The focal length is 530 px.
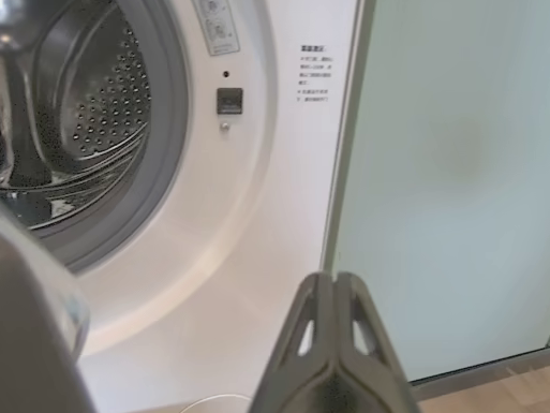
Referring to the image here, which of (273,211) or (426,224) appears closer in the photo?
(273,211)

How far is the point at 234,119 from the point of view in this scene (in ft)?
1.50

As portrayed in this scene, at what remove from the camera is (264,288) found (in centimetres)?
54.4

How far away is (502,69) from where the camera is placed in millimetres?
497

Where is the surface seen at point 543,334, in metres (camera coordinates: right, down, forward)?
(0.412, 0.198, 0.772)

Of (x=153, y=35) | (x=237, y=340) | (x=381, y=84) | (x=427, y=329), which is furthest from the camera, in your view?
(x=427, y=329)

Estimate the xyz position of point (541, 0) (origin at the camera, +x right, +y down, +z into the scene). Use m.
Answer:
(0.250, -0.194, 0.471)

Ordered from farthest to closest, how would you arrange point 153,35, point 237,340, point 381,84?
point 237,340 → point 381,84 → point 153,35

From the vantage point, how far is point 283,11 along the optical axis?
1.336ft

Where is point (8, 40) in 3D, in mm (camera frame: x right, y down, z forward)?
(-316, -198, 666)

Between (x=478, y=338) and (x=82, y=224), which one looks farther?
(x=478, y=338)

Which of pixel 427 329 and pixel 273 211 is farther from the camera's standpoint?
pixel 427 329

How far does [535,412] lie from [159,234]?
0.66 metres

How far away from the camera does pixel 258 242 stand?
513 mm

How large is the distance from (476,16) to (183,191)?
0.999 ft

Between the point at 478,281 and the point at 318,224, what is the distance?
263 mm

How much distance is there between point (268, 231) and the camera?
0.51 metres

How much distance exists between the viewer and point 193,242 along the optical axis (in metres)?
0.51

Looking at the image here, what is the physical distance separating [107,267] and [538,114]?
0.46 metres

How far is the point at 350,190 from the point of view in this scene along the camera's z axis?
0.51m

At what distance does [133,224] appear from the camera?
0.48m

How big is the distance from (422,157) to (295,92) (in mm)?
159

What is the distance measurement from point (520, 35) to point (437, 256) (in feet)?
0.84
